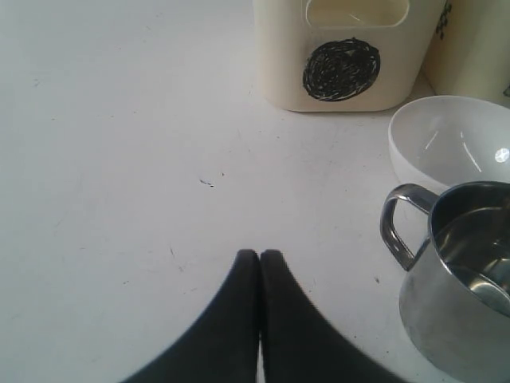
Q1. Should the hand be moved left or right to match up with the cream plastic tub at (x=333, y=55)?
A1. Right for the cream plastic tub at (x=333, y=55).

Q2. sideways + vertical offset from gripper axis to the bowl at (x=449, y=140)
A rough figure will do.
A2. The gripper should go 169 millimetres right and 22 millimetres down.

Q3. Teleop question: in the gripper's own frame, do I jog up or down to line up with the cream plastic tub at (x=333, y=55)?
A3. The gripper should go up.

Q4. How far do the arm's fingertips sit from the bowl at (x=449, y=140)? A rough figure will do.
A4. It's 289 millimetres.

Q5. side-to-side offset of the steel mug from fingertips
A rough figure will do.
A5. From here, 86 millimetres right.

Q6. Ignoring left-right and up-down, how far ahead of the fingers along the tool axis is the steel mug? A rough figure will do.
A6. 42 millimetres ahead.

